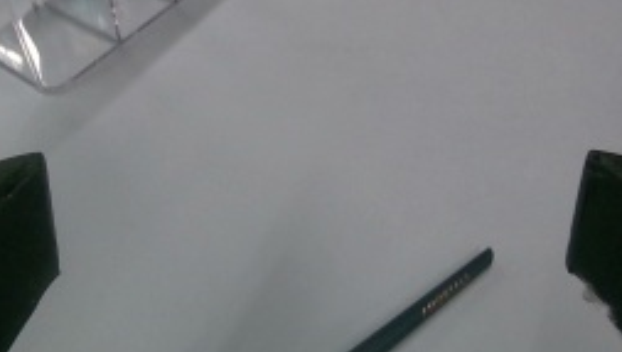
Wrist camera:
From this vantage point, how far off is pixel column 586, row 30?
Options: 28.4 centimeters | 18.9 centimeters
28.4 centimeters
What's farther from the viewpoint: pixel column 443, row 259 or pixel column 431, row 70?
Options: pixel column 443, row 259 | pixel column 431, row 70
pixel column 431, row 70
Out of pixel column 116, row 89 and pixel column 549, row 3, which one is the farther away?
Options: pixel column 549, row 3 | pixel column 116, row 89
pixel column 549, row 3
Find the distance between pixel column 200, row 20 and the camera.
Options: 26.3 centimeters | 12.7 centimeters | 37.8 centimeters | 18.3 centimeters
26.3 centimeters
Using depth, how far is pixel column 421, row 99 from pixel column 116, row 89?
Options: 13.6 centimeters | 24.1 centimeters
13.6 centimeters
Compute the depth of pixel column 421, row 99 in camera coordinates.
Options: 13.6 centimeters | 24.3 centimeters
24.3 centimeters
